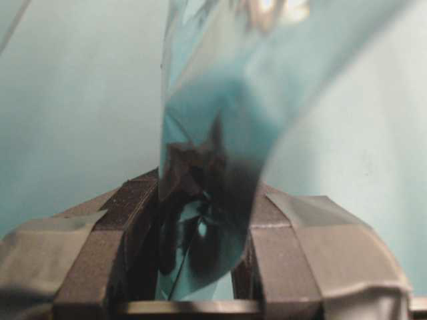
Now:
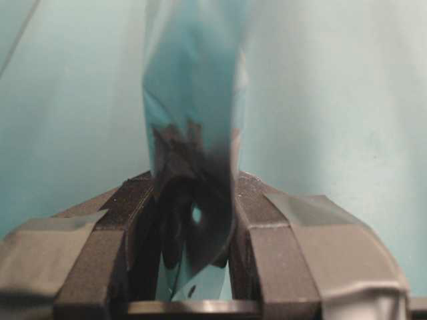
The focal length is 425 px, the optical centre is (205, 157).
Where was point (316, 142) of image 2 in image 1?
[313, 156]
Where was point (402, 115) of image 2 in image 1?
[393, 139]
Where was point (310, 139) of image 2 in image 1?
[308, 152]
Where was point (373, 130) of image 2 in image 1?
[366, 150]
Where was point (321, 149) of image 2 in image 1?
[318, 162]
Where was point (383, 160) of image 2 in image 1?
[374, 178]
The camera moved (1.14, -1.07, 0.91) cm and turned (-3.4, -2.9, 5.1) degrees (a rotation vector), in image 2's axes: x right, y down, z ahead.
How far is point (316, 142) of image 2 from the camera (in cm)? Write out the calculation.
Same point in image 1: (313, 156)
Lens distortion: small
Corrected for the turn = (313, 156) rotated by (3.4, 2.9, -5.1) degrees = (335, 120)
Disparity in y = 120 - 142 = -22 px
Pixels from centre = 120 - 157 = -37 px
Depth = (focal length * move down - pixels from centre * move ahead) / disparity = (425 * (-1.07) - (-37) * 0.91) / (-22) = (-454.75 - (-33.67)) / (-22) = -421.08 / (-22) = 19.1 cm
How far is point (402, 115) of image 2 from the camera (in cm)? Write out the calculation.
Same point in image 1: (393, 139)
Lens distortion: small
Corrected for the turn = (393, 139) rotated by (3.4, 2.9, -5.1) degrees = (417, 95)
Disparity in y = 95 - 115 = -20 px
Pixels from centre = 95 - 157 = -62 px
Depth = (focal length * move down - pixels from centre * move ahead) / disparity = (425 * (-1.07) - (-62) * 0.91) / (-20) = (-454.75 - (-56.42)) / (-20) = -398.33 / (-20) = 19.9 cm
